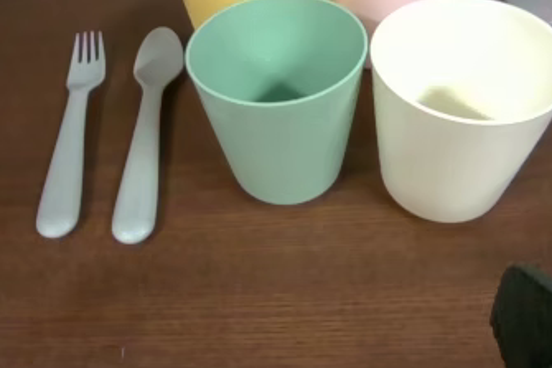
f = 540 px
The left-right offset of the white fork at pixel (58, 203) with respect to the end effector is 9.9 cm to the left.
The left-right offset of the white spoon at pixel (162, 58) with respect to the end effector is 5.6 cm to the left.
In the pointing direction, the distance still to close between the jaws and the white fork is 16.2 cm.
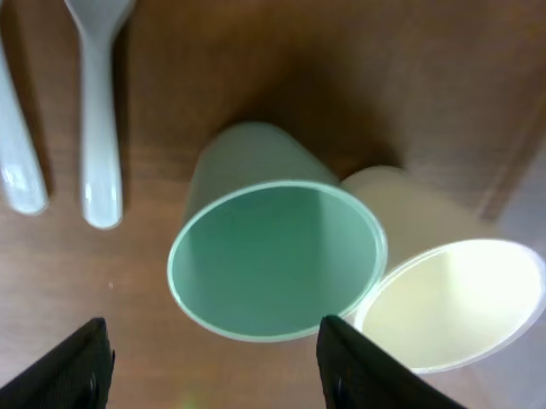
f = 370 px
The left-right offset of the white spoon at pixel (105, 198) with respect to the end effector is 6.3 cm to the left.
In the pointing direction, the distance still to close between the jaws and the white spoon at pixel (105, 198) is 11.5 cm.
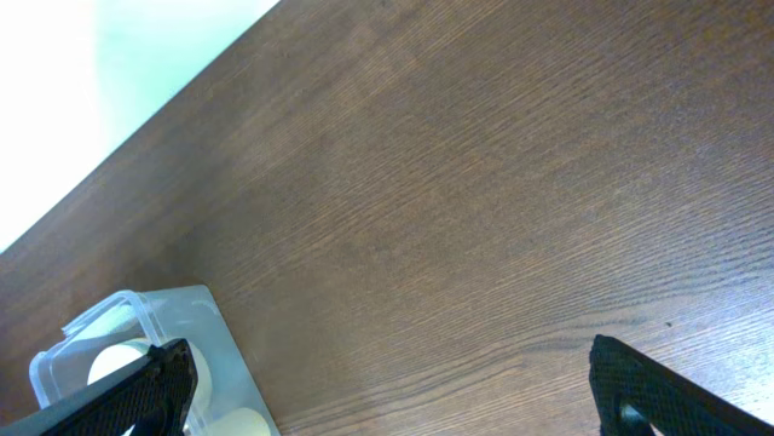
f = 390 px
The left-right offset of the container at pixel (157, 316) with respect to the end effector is 21.2 cm to the left.
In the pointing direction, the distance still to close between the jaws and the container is 21.9 cm.
